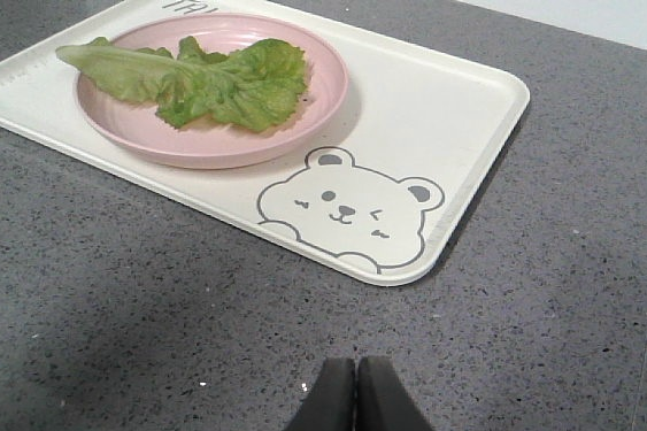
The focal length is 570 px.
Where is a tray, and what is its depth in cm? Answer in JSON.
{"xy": [370, 198], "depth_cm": 39.1}
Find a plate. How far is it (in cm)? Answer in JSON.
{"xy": [224, 146], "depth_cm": 40.9}
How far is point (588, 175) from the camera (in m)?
0.427
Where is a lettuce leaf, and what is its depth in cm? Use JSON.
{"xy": [249, 89], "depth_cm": 43.6}
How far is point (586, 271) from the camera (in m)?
0.353
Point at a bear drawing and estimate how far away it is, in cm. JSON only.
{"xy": [341, 207], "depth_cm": 38.2}
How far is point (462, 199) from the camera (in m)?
0.386
